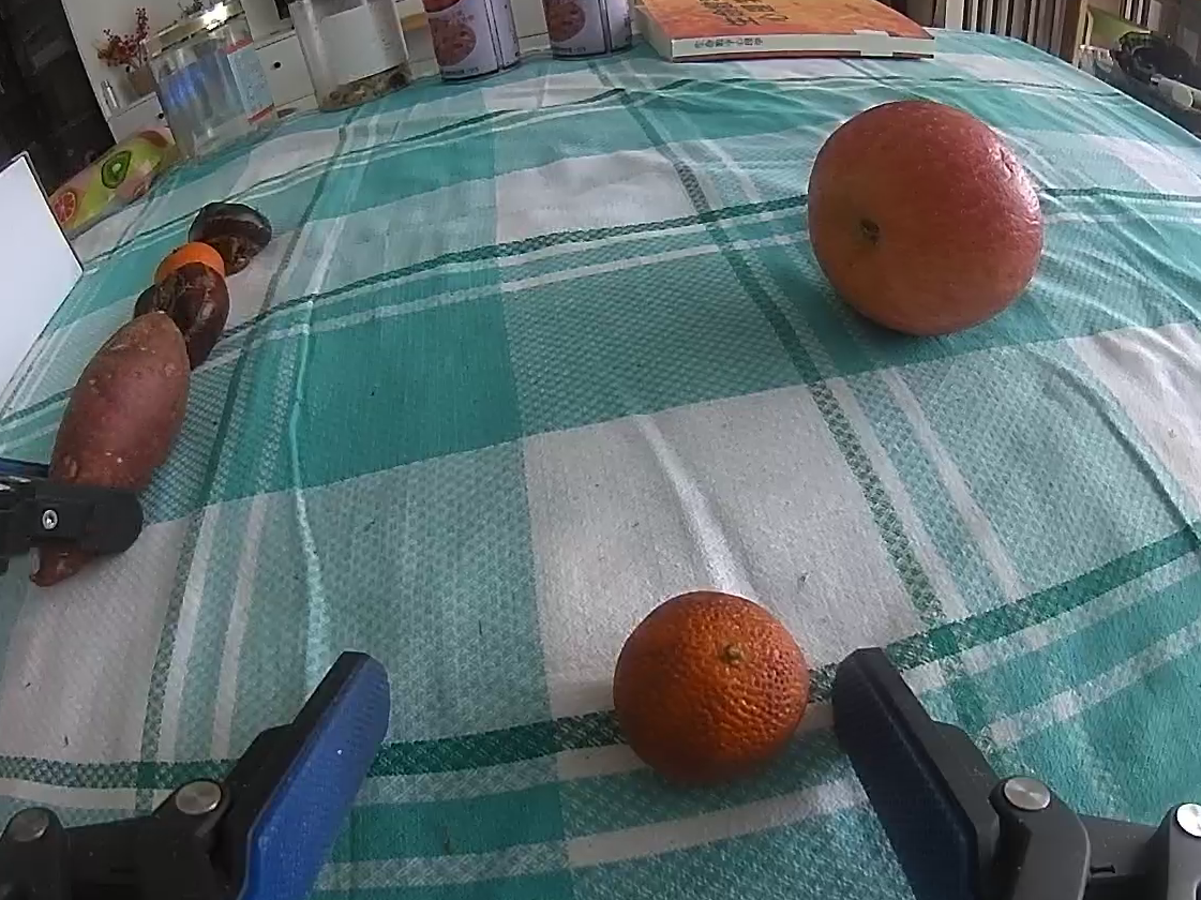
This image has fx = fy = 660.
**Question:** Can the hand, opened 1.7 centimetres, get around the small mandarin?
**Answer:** no

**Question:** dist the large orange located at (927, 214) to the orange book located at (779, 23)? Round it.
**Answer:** 35 centimetres

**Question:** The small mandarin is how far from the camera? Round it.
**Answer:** 10 centimetres

